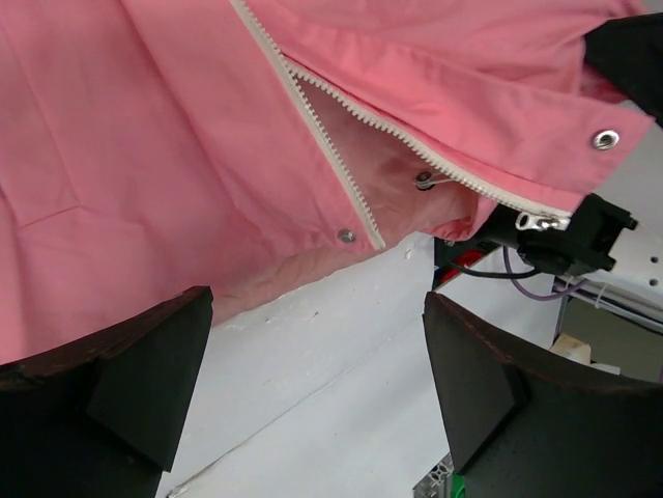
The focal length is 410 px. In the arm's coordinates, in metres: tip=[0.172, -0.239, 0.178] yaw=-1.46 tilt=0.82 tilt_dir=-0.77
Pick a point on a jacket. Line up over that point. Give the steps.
Jacket: pixel (233, 145)
Spot straight below the gripper: (169, 206)
Offset right in the image ~ 0.025 m
Offset up in the image ~ 0.041 m
Image right, in the arm's axes = (cos(yaw), sin(yaw)) = (cos(-1.46), sin(-1.46)) = (0.111, -0.994)
Image up, in the arm's axes = (-sin(yaw), cos(yaw)) = (0.994, 0.111)
Move = offset right * image right + offset up * image up = 0.025 * (0.111, -0.994) + 0.041 * (0.994, 0.111) = (0.044, -0.020) m
New position = tip + move = (0.172, -0.239) + (0.044, -0.020) = (0.216, -0.259) m
Length of the move = sqrt(0.044**2 + (-0.020)**2) = 0.048 m
Lined up to begin with (within 0.02 m)? 0.048 >= 0.02, so no
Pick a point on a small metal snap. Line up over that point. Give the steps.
Small metal snap: pixel (606, 139)
Spot straight below the gripper: (169, 206)
Offset right in the image ~ 0.162 m
Offset up in the image ~ 0.048 m
Image right, in the arm's axes = (cos(yaw), sin(yaw)) = (cos(-1.46), sin(-1.46)) = (0.111, -0.994)
Image up, in the arm's axes = (-sin(yaw), cos(yaw)) = (0.994, 0.111)
Move = offset right * image right + offset up * image up = 0.162 * (0.111, -0.994) + 0.048 * (0.994, 0.111) = (0.066, -0.156) m
New position = tip + move = (0.172, -0.239) + (0.066, -0.156) = (0.238, -0.395) m
Length of the move = sqrt(0.066**2 + (-0.156)**2) = 0.169 m
Lined up to begin with (within 0.02 m)? 0.169 >= 0.02, so no
